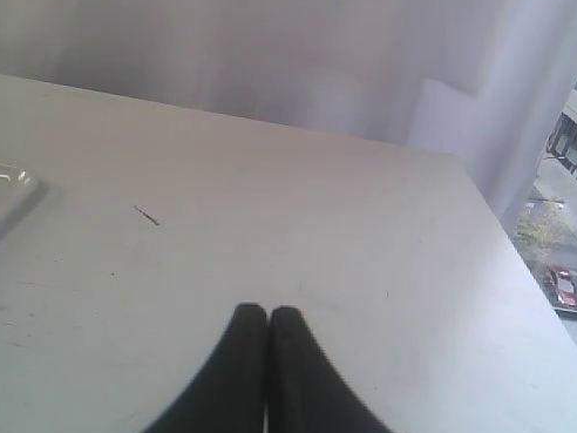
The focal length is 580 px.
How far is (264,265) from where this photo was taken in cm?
47.8

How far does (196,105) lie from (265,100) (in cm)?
9.6

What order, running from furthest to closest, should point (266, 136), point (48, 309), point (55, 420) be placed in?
point (266, 136) → point (48, 309) → point (55, 420)

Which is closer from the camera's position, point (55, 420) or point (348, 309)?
point (55, 420)

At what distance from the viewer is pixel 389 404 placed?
14.74 inches

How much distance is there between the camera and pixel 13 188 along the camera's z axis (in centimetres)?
50.9

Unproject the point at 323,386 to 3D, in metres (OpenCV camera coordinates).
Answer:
(0.005, 0.025, 0.085)

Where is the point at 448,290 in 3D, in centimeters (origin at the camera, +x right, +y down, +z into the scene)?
(13.4, 6.2, 49.4)

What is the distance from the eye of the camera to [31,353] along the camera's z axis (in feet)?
1.170

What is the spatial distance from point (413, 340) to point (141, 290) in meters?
0.202

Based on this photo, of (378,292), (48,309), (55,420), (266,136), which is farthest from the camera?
(266,136)

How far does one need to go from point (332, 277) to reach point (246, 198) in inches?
5.34

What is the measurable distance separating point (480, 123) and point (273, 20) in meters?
0.308

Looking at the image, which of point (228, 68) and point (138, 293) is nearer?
point (138, 293)

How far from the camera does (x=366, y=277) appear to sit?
0.489 metres

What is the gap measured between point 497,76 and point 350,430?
29.69 inches

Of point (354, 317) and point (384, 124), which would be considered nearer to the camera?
point (354, 317)

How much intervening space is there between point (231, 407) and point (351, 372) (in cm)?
32.5

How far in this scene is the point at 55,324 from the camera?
0.381m

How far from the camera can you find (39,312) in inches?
15.28

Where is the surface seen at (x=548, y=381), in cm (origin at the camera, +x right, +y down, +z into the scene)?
(18.0, 11.5, 41.8)

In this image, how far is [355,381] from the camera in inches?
15.19

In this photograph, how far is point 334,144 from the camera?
72.7 centimetres
